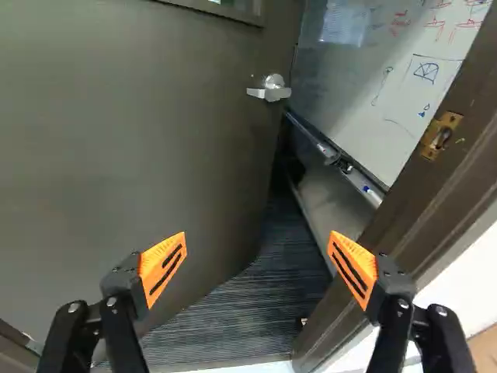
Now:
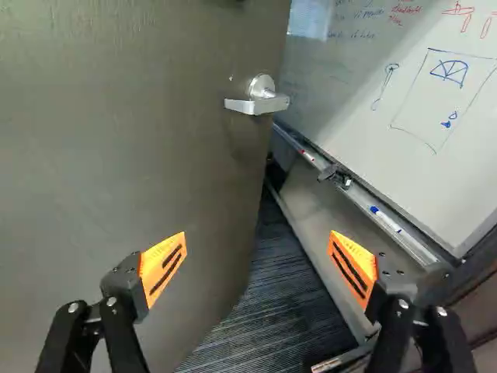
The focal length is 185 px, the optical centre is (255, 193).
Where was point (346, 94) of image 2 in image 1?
[354, 93]
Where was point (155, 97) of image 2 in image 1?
[205, 83]
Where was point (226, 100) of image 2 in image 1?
[247, 89]
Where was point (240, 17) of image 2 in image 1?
[258, 37]
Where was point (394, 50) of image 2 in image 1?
[390, 56]
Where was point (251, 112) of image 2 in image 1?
[263, 96]
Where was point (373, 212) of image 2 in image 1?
[365, 190]
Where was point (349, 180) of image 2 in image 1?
[350, 166]
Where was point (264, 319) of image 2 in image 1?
[267, 282]
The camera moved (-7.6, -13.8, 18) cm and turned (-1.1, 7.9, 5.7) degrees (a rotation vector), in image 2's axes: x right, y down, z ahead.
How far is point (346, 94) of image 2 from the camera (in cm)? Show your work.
Match in image 1: (354, 93)
Lens distortion: small
Corrected for the turn = (354, 93) rotated by (1.1, -7.9, -5.7) degrees = (314, 87)
Parallax in x = 314 - 346 = -32 px
Pixels from centre = 314 - 255 = 59 px
Depth = (focal length * move right - pixels from centre * move ahead) / parallax = (185 * (-7.6) - 59 * 18) / (-32) = (-1406 - 1062) / (-32) = -2468 / (-32) = 77.1 cm
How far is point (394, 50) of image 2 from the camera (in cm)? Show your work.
Match in image 1: (390, 56)
Lens distortion: small
Corrected for the turn = (390, 56) rotated by (1.1, -7.9, -5.7) degrees = (343, 51)
Parallax in x = 343 - 394 = -51 px
Pixels from centre = 343 - 255 = 88 px
Depth = (focal length * move right - pixels from centre * move ahead) / parallax = (185 * (-7.6) - 88 * 18) / (-51) = (-1406 - 1584) / (-51) = -2990 / (-51) = 58.6 cm
